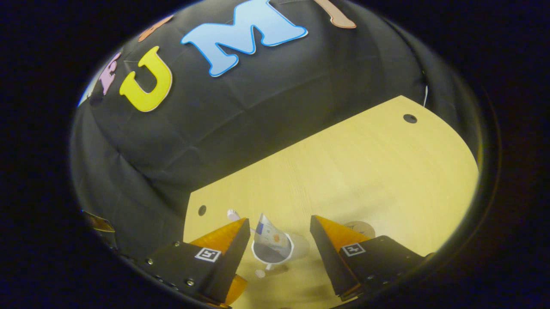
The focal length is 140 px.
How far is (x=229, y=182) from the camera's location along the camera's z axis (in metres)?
0.51

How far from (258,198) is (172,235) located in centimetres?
63.2

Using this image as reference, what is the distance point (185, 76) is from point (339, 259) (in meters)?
0.55

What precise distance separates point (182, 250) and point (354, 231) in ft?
0.45

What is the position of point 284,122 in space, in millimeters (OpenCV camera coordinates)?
(42, -168, 440)

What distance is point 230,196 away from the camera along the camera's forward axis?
0.45m

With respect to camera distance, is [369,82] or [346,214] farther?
[369,82]

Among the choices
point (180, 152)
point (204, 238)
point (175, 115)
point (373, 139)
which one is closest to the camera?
point (204, 238)

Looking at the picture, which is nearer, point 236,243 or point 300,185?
point 236,243

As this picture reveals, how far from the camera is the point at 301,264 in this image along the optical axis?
21.0 centimetres

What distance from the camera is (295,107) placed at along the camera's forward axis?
15.81 inches

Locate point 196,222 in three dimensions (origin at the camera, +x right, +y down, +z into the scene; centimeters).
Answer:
(-29.0, 24.1, 45.1)

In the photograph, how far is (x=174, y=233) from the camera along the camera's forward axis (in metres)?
0.57

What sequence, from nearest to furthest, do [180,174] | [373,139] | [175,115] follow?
[373,139], [175,115], [180,174]

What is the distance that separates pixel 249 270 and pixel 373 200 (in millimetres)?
322

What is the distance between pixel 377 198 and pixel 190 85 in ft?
1.97

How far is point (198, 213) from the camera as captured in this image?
0.48 metres

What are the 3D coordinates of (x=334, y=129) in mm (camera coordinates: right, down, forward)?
(200, -140, 407)

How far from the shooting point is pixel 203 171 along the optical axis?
0.59m

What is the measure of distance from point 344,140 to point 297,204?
240 millimetres

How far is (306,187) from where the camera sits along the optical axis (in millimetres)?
332

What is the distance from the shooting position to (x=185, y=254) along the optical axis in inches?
2.37
